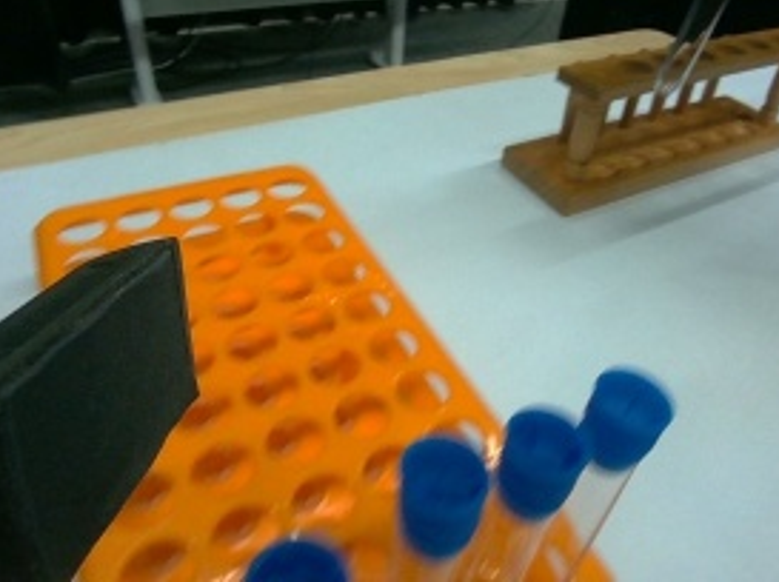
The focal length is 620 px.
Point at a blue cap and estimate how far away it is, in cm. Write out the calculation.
Location: (443, 475)
Edge pixels: (400, 497), (483, 497)
Size in pixels = 483 - 400 = 83 px
True size: about 1.4 cm
Depth = focal length * true size / size in pixels = 620 * 1.4 / 83 = 10.5 cm
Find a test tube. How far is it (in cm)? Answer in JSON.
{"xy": [629, 409], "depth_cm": 12.6}
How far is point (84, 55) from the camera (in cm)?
194.4
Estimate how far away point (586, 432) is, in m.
0.122
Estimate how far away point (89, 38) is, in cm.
200.1
